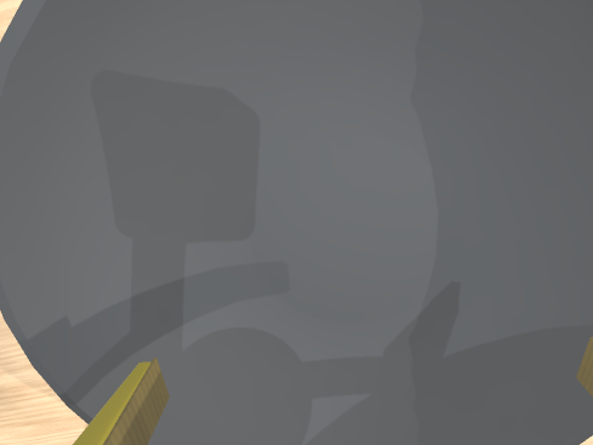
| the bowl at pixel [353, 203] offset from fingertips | left 0.1 cm / up 2.5 cm / forward 5.7 cm |
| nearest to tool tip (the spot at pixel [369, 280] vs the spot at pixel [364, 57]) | the spot at pixel [369, 280] |
